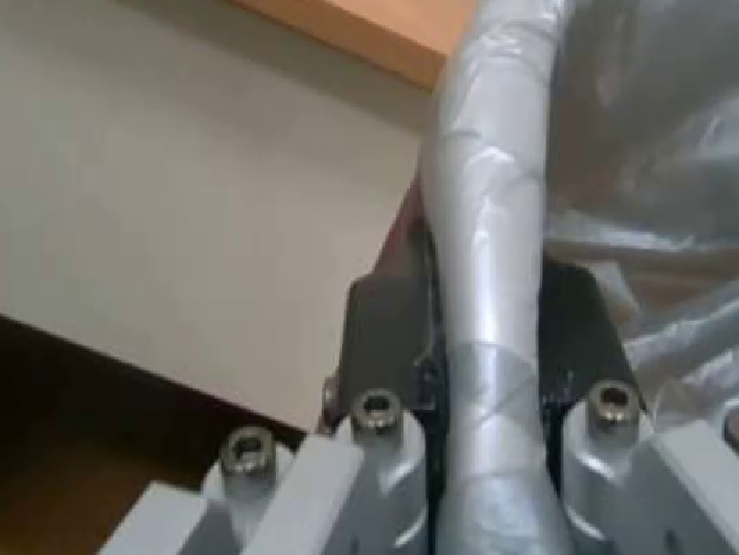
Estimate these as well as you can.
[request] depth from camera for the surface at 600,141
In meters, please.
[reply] 0.167 m.
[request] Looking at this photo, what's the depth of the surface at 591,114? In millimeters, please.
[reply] 161 mm.
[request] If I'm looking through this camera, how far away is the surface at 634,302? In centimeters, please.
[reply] 18.3 cm.
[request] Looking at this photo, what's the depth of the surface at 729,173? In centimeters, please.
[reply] 16.7 cm.
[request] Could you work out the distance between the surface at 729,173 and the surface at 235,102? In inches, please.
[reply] 7.2 in.
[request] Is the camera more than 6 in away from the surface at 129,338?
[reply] Yep.
